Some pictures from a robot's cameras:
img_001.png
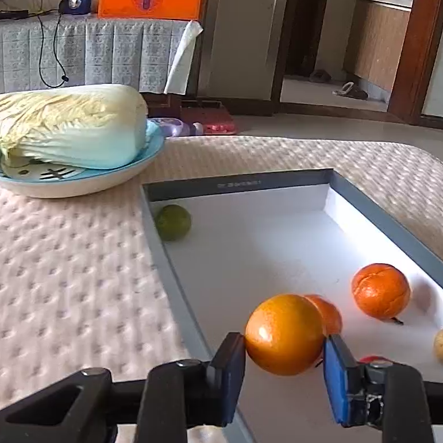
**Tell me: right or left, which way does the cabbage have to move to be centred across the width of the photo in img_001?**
right

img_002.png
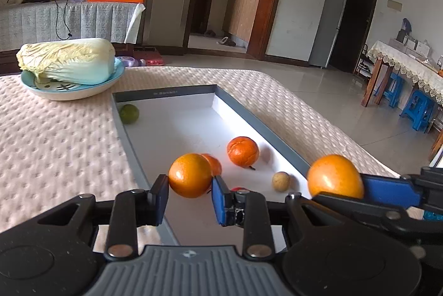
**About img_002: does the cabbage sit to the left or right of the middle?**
left

